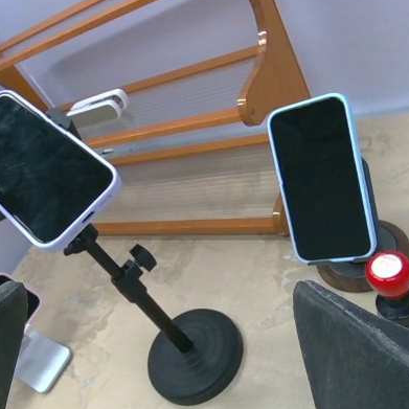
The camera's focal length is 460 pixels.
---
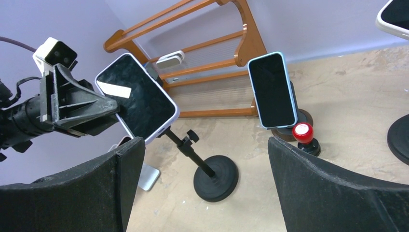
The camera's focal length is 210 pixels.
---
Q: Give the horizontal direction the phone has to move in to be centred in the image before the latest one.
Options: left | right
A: left
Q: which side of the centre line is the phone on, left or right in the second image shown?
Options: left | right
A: right
